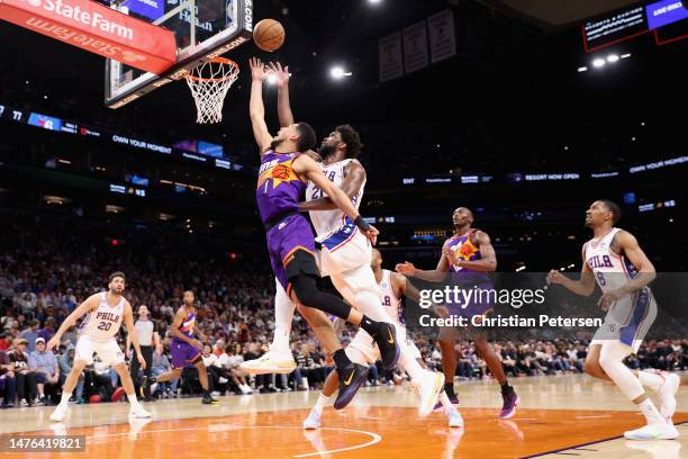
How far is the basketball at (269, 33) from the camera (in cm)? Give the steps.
Opposite edges: (268, 18), (268, 51)
Physical span parallel to the image plane ≈ 29.8 cm
Span in the image = 51 - 18 = 33 px
Focal length ≈ 660 px
Distance from the camera = focal length × physical span / span in the image = 660 × 29.8 / 33 = 596.0 cm
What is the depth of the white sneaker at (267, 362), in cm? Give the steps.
Opposite edges: (239, 366), (296, 365)
Physical span parallel to the image plane ≈ 40.5 cm
Span in the image = √((296 - 239)² + (366 - 365)²) = 57 px
Distance from the camera = focal length × physical span / span in the image = 660 × 40.5 / 57 = 468.9 cm
